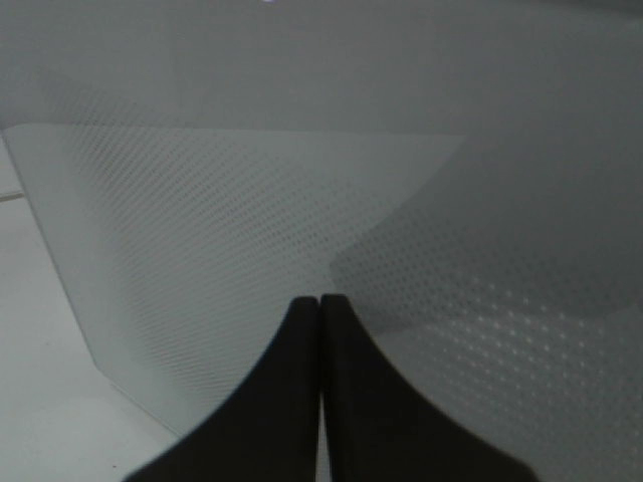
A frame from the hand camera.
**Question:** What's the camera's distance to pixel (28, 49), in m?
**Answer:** 0.16m from the camera.

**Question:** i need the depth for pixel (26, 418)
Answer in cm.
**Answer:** It's roughly 30cm from the lens.

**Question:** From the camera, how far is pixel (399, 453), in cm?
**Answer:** Around 6cm.

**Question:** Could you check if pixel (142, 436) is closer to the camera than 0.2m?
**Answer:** No

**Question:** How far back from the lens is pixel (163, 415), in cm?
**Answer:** 27cm, roughly.

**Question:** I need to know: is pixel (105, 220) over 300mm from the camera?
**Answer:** No

